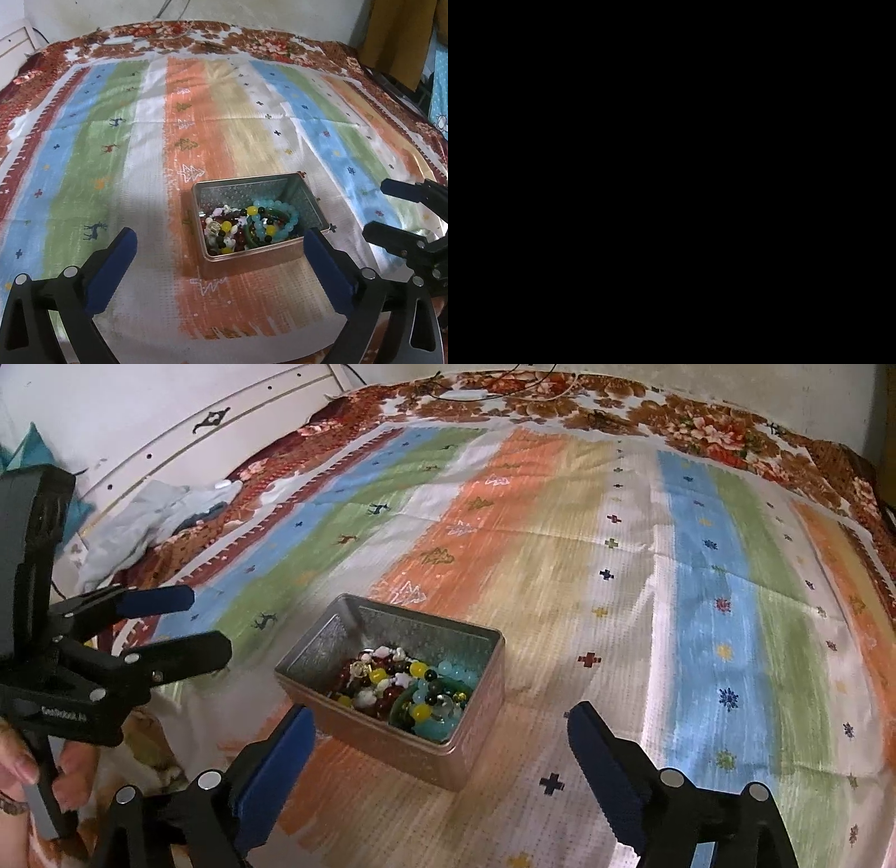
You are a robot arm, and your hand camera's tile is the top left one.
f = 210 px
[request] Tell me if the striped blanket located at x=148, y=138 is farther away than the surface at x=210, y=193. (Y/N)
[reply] Y
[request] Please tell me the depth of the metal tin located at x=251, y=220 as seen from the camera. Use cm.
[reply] Around 27.6 centimeters.
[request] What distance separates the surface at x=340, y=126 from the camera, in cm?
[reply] I'd estimate 49.8 centimeters.
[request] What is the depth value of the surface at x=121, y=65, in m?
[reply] It's about 0.568 meters away.
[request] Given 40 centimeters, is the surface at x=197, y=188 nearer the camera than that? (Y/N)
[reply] Y
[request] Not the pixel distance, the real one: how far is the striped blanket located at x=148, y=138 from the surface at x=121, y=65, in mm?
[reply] Straight line: 439 millimeters.
